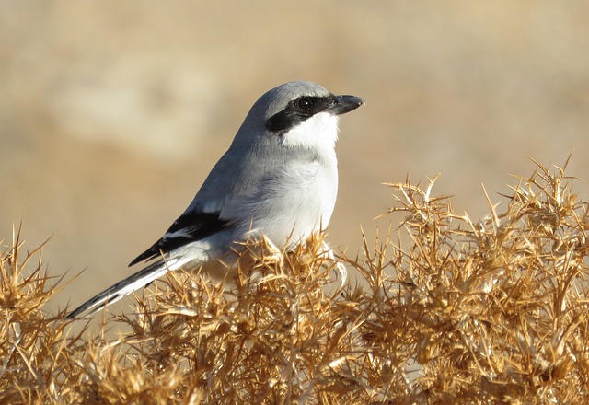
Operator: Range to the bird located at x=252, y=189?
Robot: About 26.0in.
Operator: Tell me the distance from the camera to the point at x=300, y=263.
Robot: About 16.9in.
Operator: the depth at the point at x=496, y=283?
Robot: About 16.5in.
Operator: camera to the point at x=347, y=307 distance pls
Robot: About 16.3in.
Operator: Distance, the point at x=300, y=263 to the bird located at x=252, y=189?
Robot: About 9.2in.
